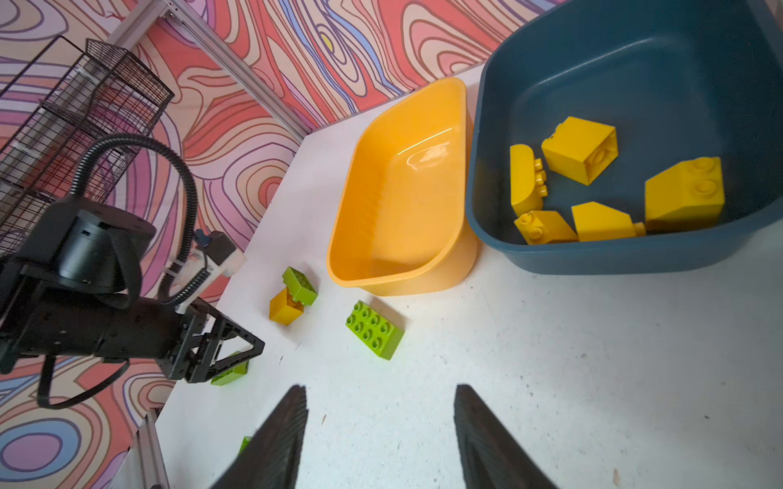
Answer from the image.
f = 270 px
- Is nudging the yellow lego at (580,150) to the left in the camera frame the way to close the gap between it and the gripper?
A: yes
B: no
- A: yes
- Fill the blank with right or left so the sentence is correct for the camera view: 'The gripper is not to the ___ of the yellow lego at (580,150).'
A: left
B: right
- B: right
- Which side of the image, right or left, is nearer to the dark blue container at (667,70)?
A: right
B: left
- A: right
